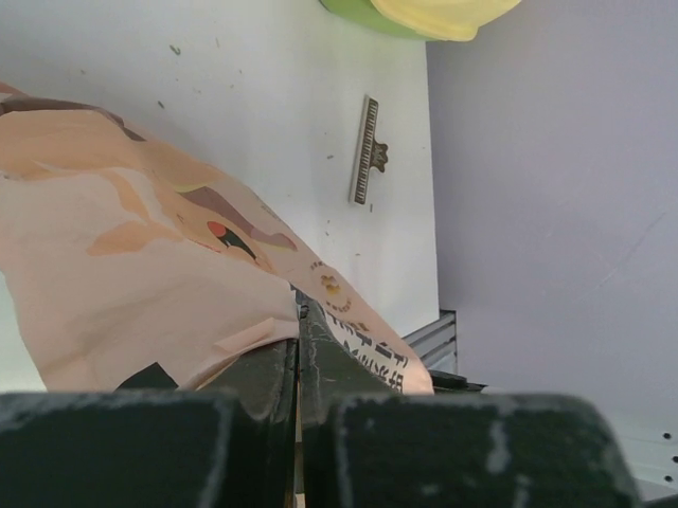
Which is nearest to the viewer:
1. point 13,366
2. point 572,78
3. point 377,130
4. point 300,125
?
point 13,366

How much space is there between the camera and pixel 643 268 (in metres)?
0.681

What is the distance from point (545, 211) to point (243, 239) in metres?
0.626

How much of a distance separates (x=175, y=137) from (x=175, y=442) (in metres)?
0.353

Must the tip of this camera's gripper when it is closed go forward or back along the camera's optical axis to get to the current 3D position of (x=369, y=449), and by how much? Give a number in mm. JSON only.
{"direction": "back", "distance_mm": 117}

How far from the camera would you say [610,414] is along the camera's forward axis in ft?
2.364

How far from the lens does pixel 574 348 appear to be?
2.430ft

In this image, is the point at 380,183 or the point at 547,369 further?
the point at 547,369

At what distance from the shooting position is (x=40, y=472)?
1.16 inches

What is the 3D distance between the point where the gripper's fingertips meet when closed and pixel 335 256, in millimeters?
381

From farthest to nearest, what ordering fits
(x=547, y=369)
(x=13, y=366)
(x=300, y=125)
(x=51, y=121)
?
(x=547, y=369)
(x=300, y=125)
(x=13, y=366)
(x=51, y=121)

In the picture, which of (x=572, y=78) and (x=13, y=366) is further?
(x=572, y=78)

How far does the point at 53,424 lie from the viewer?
0.103 feet

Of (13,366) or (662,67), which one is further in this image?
(662,67)

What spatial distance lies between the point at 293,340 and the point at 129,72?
0.963ft

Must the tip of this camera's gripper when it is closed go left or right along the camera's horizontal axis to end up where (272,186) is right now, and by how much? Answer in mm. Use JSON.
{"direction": "left", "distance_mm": 52}

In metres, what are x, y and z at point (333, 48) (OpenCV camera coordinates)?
(-0.008, -0.241, 0.532)

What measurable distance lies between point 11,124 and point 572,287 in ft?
2.466

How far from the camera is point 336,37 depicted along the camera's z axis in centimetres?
53.8

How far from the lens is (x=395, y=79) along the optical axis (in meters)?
0.664

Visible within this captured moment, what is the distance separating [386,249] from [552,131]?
0.335m

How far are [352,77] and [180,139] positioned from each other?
0.941 feet

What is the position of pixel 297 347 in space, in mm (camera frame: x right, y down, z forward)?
(-10, 21, 102)

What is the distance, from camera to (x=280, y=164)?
45.2 centimetres

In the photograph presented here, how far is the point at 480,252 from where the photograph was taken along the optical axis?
2.640ft

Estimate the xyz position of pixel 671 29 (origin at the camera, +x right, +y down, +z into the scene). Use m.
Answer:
(0.439, -0.300, 0.638)

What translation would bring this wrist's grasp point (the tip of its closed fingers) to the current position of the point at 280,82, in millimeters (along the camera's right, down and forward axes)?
(-47, -191, 305)
